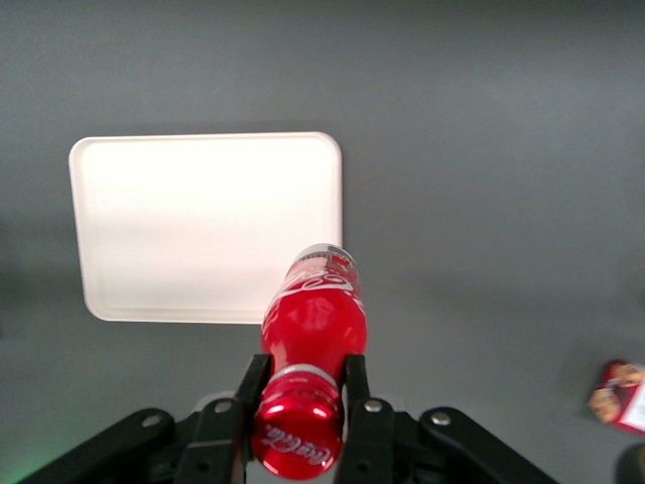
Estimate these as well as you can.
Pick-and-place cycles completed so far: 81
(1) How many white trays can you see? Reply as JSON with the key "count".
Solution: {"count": 1}
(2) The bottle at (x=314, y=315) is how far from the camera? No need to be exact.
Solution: The bottle at (x=314, y=315) lies at roughly 0.16 m from the camera.
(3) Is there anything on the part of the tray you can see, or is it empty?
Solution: It looks empty.
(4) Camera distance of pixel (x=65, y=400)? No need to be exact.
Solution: Pixel (x=65, y=400) is at a depth of 0.61 m.
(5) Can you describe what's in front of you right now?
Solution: I'm looking at a plain grey surface with a pale rectangular tray on it. My black gripper is at the bottom of the view, with a red Coca-Cola bottle between its fingers. At the right edge there's part of a red packet with brown, rounded shapes pictured on it.
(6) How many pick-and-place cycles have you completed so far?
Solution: 81 cycles
